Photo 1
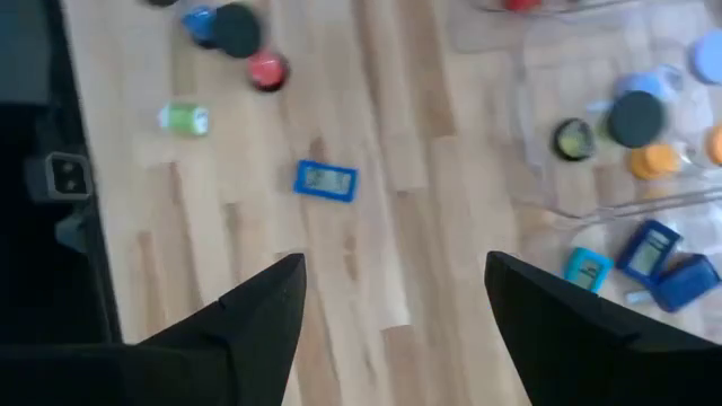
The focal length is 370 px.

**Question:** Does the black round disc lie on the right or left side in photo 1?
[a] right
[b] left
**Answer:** b

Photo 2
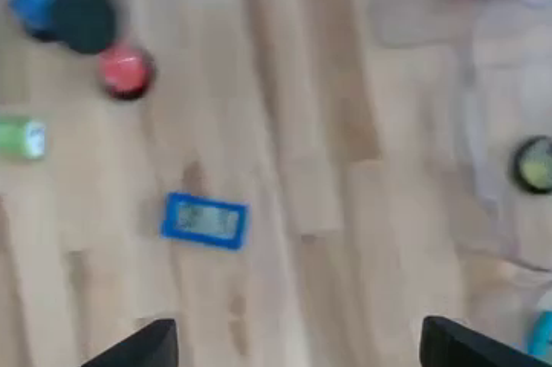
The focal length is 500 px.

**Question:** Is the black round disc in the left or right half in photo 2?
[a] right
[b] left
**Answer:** b

